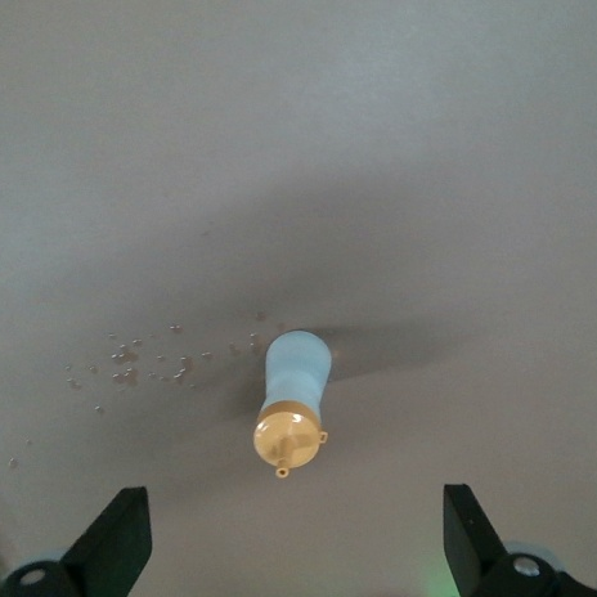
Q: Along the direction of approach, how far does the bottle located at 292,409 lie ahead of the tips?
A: ~9 in
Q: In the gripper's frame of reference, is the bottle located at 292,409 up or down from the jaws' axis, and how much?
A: 2 in down
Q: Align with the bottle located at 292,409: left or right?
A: left
